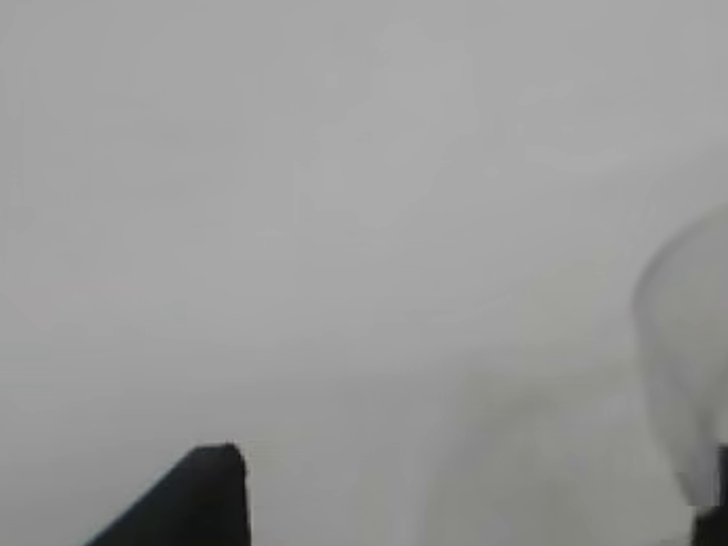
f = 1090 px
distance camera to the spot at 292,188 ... 24 centimeters
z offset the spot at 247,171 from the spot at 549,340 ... 6 centimeters
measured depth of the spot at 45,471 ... 21 centimeters
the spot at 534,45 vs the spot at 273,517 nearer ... The spot at 273,517
